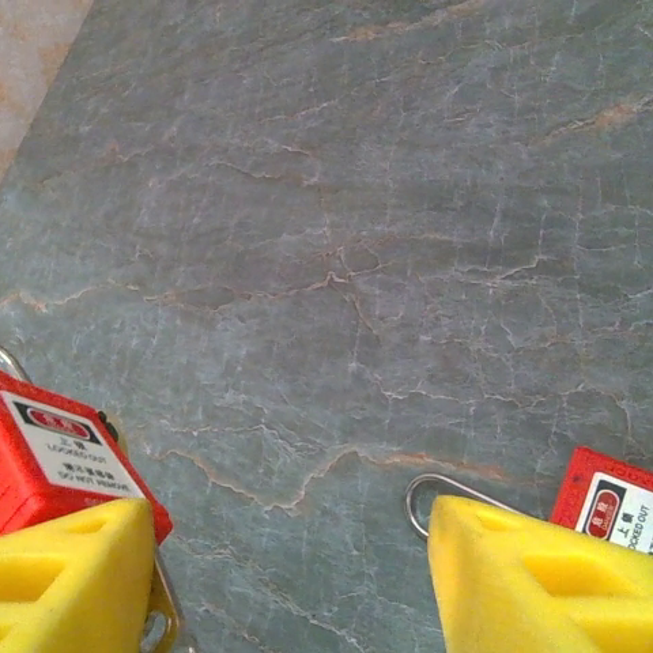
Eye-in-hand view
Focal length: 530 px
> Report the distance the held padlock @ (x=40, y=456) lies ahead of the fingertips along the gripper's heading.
1.0 cm
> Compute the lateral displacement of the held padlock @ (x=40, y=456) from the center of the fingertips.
Left: 4.8 cm
